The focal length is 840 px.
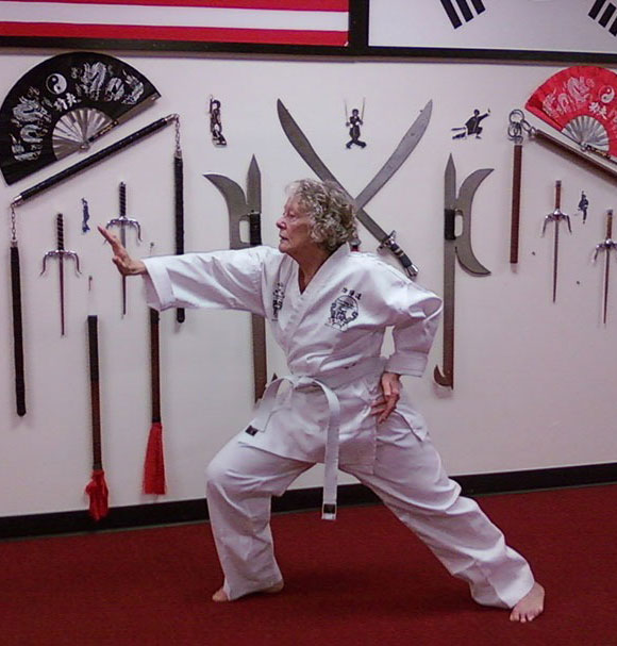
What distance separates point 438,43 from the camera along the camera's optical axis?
3170mm

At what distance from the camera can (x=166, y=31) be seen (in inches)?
115

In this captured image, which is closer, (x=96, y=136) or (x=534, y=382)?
(x=96, y=136)

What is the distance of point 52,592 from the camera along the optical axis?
103 inches

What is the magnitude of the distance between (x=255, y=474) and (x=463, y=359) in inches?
49.9

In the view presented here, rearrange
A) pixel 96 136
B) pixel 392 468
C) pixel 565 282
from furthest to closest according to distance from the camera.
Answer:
pixel 565 282 → pixel 96 136 → pixel 392 468

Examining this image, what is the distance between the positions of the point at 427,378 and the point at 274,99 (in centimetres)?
122

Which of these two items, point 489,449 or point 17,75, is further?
point 489,449

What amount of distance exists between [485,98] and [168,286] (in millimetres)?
1567

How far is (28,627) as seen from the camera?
2.38m

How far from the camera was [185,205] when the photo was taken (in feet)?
9.92

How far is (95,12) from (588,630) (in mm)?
2495

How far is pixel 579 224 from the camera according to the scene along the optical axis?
3410mm

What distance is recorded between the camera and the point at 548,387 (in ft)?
11.4

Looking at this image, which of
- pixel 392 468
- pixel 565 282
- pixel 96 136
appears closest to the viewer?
pixel 392 468

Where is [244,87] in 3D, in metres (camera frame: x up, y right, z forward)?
(0.85, -0.23, 3.02)

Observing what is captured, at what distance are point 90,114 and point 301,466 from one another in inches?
56.2

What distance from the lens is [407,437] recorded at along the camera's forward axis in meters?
2.41

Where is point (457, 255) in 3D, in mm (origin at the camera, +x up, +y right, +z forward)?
(262, 585, 3281)

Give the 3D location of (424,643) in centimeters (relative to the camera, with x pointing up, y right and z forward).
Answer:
(-88, 32, 229)

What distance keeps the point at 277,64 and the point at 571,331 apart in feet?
5.27

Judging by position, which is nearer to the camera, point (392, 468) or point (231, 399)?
point (392, 468)

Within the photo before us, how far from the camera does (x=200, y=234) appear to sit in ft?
10.0
